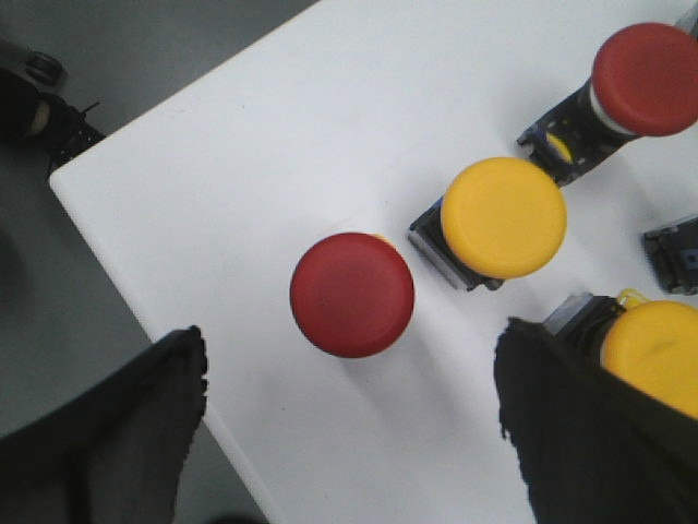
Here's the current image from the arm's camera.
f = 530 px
Looking at the loose red button, how wide is it? Report lengths in cm. Tell me briefly. Answer: Close to 3.8 cm.
The loose red button or the supply counter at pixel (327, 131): which one is farther away from the camera? Answer in a sentence. Answer: My answer is the supply counter.
